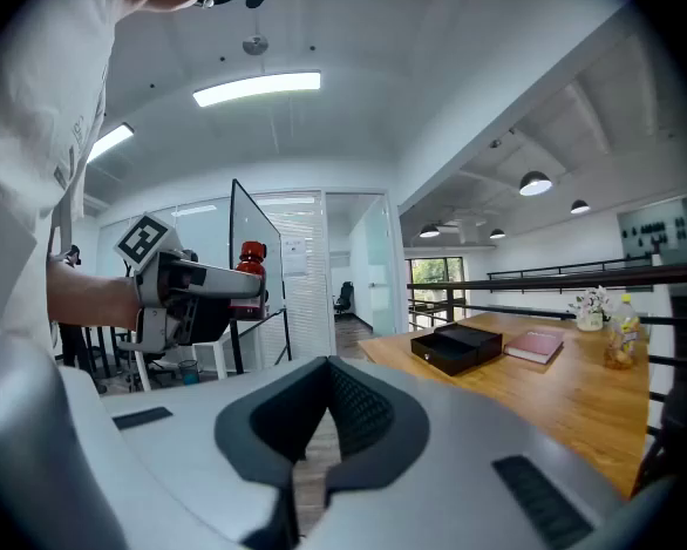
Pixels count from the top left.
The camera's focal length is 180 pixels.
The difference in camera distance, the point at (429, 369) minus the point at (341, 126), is -1.9 meters.
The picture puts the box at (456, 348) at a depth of 0.6 meters.
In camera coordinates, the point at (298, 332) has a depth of 2.1 meters.
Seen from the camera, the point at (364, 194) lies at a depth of 2.5 meters.
